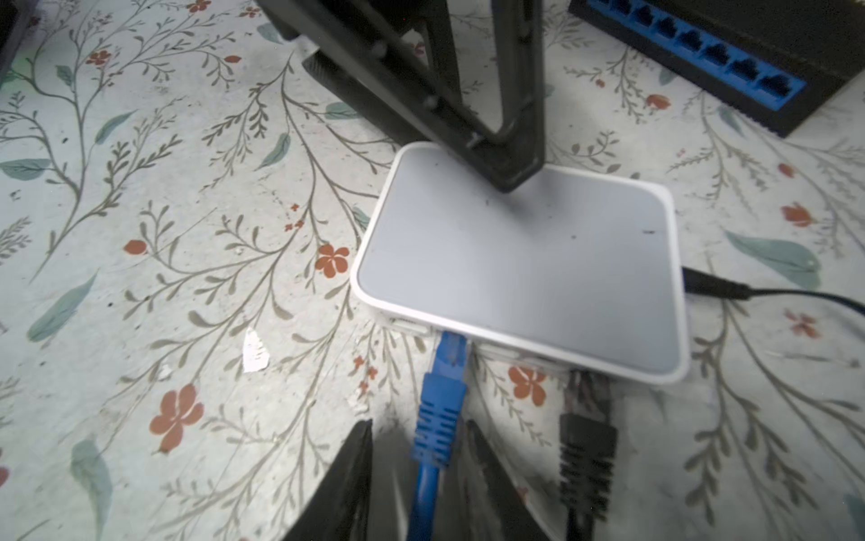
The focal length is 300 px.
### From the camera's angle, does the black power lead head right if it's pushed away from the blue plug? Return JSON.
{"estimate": "yes"}

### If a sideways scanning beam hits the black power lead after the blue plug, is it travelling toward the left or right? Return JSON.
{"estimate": "right"}

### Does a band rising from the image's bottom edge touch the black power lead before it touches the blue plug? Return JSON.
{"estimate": "no"}

